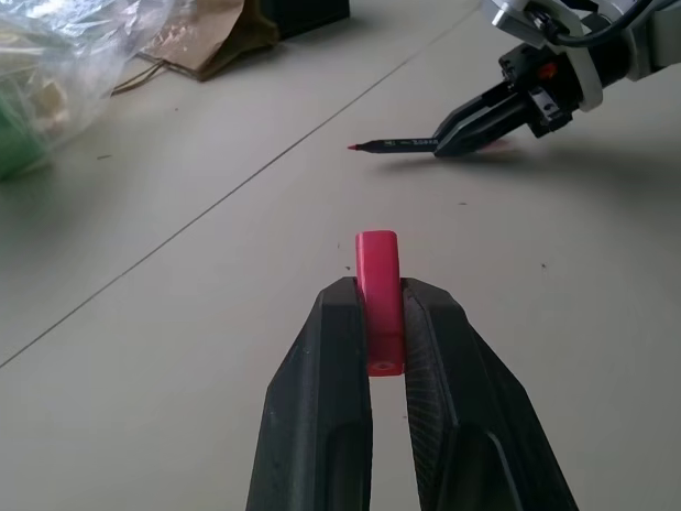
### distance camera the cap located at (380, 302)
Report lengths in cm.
9.3 centimeters

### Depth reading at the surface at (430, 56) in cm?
44.7 centimeters

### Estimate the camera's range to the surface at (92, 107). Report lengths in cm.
36.6 centimeters

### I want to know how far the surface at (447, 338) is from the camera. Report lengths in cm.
7.2 centimeters

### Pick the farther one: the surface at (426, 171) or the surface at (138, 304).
the surface at (426, 171)

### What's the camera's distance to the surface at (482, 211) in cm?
28.3 centimeters

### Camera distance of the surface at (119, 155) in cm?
33.4 centimeters

